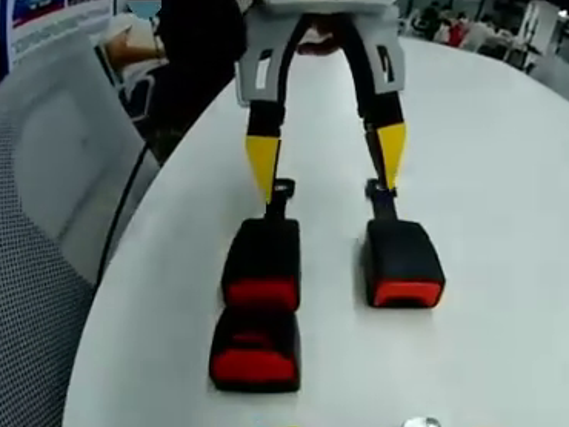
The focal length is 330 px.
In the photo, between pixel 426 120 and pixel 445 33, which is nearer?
pixel 426 120

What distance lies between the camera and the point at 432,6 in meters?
4.10

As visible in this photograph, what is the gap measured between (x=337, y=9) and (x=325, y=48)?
5.4cm

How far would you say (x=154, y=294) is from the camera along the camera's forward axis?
0.23 metres

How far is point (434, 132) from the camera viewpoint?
0.45 meters

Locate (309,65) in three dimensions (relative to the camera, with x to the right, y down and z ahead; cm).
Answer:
(4.0, -36.3, 74.2)

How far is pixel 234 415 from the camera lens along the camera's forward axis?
16.2 centimetres

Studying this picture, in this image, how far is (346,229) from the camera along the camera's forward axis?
27.8 centimetres

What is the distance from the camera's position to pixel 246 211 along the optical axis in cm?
30.3

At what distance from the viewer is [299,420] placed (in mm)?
157

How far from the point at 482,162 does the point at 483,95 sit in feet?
1.33

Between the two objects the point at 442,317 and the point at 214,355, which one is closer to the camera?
the point at 214,355

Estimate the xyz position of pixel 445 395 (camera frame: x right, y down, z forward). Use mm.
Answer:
(94, 110, 158)

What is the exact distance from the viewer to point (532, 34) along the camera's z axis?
3293mm

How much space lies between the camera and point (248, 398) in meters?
0.17

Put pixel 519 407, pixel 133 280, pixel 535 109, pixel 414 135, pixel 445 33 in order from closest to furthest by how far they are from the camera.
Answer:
pixel 519 407 < pixel 133 280 < pixel 414 135 < pixel 535 109 < pixel 445 33

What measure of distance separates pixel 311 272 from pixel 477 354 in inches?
5.33

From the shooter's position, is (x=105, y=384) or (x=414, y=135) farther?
(x=414, y=135)

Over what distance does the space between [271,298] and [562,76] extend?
1525 mm

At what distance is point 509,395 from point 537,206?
262 mm

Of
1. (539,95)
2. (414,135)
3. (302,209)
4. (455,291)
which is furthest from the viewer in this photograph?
(539,95)

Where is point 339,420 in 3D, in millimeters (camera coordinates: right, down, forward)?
(25, 115, 155)

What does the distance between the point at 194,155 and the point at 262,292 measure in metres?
0.25
